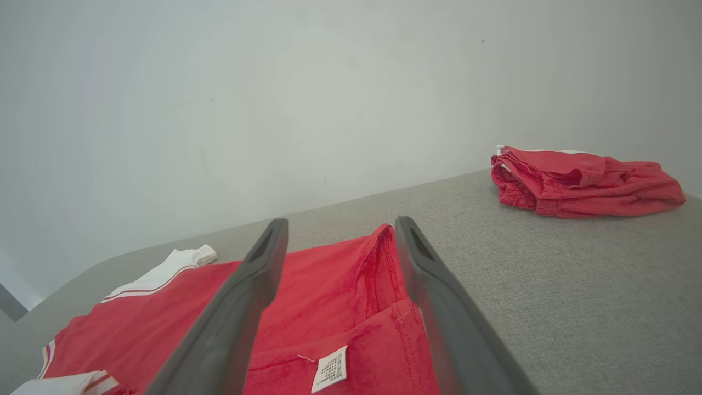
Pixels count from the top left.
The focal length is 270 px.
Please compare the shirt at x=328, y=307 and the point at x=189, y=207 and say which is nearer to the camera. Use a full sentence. In the comparison between the shirt at x=328, y=307 and the point at x=189, y=207, the closer to the camera is the shirt at x=328, y=307.
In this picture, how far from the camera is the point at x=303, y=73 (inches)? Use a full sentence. The point at x=303, y=73 lies at roughly 22.1 in from the camera.
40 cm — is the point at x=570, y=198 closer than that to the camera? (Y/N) Y
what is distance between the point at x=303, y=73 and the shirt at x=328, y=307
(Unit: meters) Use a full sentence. The vector from the point at x=303, y=73 to the shirt at x=328, y=307 has a length of 0.503 m.
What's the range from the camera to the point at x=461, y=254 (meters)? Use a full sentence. The estimated depth of the point at x=461, y=254 from the camera is 0.276 m.
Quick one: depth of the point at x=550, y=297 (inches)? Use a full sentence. Measured from the camera, the point at x=550, y=297 is 8.3 in away.
